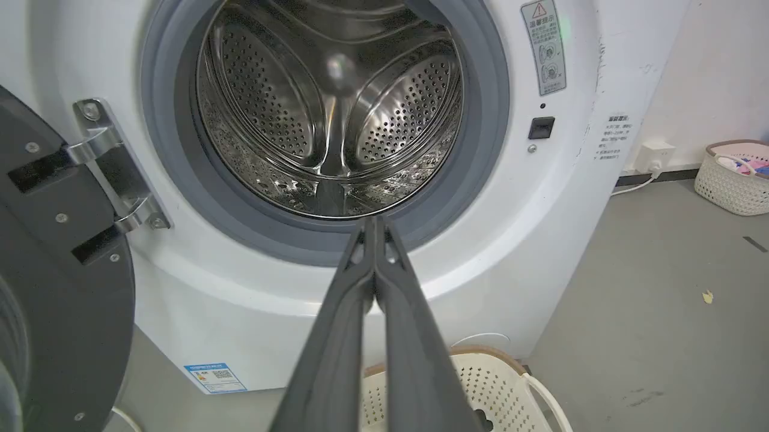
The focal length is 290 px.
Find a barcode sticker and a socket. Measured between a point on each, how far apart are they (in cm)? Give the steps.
Barcode sticker: pixel (214, 375), depth ≈ 48.6 cm
Socket: pixel (658, 150), depth ≈ 89.7 cm
Difference across the image ≈ 126.4 cm
Depth difference = 89.7 - 48.6 = 41.1 cm
Distance = √(difference across the image² + depth difference²) = √(126.4² + 41.1²) = 132.9 cm
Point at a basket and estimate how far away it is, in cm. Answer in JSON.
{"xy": [497, 383], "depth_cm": 45.3}
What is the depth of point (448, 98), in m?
0.642
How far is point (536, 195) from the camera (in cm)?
33.4
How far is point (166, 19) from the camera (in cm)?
21.4
